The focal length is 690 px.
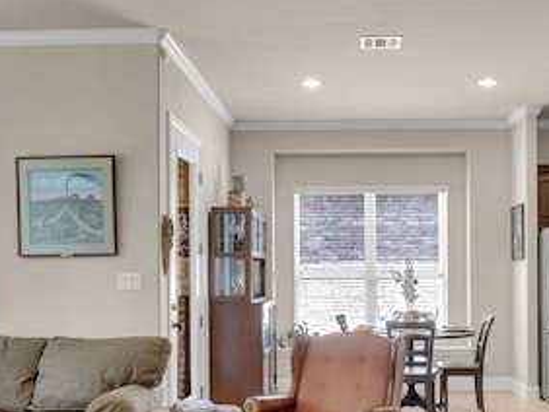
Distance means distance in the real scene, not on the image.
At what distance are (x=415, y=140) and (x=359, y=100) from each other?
1.18 meters

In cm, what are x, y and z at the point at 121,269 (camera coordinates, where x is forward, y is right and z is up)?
(482, -102, -45)

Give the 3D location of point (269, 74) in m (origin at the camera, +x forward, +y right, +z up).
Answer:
(5.83, -0.02, 1.06)

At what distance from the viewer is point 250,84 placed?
6.15 meters

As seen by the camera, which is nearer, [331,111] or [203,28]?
[203,28]

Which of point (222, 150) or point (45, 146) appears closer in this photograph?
point (45, 146)

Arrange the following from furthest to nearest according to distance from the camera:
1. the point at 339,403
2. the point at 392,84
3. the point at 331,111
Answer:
the point at 331,111 → the point at 392,84 → the point at 339,403

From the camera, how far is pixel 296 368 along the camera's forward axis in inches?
156

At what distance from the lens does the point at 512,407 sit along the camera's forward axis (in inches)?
242

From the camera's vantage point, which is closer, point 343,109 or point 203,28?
point 203,28

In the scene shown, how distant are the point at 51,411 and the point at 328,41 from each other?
3.03m

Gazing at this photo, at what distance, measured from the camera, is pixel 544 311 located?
6484 millimetres

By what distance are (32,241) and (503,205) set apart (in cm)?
476

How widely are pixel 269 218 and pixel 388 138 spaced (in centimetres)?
156

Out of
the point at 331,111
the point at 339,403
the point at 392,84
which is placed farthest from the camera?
the point at 331,111

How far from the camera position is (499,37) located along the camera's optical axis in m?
4.75

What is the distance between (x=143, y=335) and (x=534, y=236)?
3975 millimetres

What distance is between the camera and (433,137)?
7.45 meters

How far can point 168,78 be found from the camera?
5154 millimetres

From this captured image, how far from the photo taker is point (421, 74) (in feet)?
18.7

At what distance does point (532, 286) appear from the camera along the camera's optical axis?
6.59 meters

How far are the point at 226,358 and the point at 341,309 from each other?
2.00 m

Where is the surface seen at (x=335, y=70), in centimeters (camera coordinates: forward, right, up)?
(567, 52, 108)
